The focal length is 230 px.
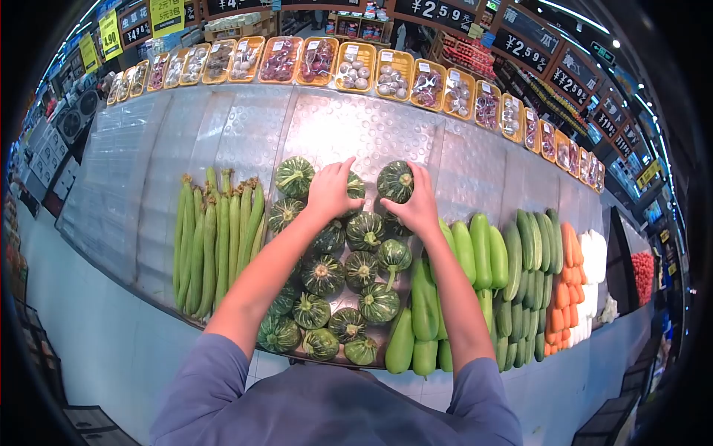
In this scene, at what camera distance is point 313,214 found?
45.7 cm

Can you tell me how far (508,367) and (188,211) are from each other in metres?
1.20

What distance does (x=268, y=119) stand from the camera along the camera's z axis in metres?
0.61

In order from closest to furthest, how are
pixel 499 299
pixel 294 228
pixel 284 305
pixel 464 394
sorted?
pixel 464 394
pixel 294 228
pixel 284 305
pixel 499 299

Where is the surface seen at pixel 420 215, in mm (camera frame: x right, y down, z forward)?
(135, -13, 461)

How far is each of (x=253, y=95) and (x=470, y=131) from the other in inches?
28.50

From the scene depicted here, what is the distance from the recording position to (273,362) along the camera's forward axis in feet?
4.20

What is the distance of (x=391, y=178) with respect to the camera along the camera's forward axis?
49.5 cm

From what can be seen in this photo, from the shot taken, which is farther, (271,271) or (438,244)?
(438,244)

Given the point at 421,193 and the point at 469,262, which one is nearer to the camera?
the point at 421,193

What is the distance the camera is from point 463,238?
23.48 inches

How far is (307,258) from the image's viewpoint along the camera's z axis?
581 millimetres

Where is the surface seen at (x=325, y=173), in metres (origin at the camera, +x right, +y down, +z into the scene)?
(-0.070, -0.116, 0.529)

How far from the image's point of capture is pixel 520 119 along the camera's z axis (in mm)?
638

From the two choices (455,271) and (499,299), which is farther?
(499,299)

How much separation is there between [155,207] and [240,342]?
0.68m

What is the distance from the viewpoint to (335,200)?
1.580ft

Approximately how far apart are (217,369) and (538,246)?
2.981ft

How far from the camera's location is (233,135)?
1.997ft

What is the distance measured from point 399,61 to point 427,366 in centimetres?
93.5

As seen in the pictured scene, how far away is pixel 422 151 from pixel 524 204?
45.6 centimetres

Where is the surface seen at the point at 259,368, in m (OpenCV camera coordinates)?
(-0.647, 0.987, 1.222)

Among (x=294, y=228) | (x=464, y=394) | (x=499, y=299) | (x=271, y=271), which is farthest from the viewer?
(x=499, y=299)
